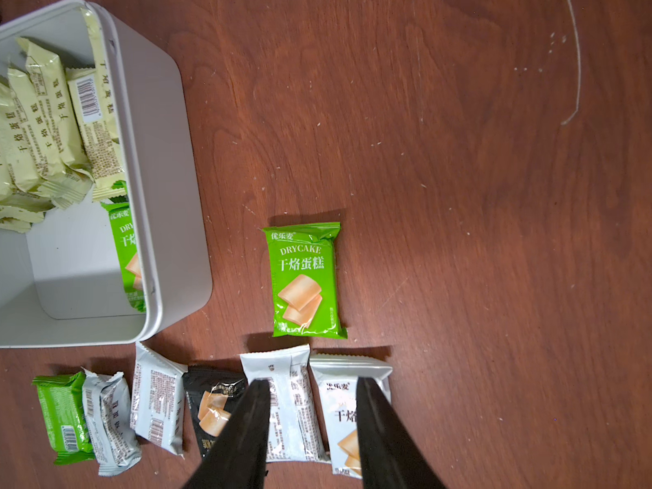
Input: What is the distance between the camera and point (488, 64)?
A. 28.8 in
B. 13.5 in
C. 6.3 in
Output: C
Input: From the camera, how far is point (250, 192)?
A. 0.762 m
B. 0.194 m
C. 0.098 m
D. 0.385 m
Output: B
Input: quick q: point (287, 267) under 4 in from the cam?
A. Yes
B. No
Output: B
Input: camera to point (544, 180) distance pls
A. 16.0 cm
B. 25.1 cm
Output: A
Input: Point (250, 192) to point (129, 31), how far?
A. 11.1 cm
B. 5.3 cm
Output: A
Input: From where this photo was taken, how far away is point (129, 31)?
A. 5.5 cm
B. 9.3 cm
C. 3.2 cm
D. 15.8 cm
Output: D
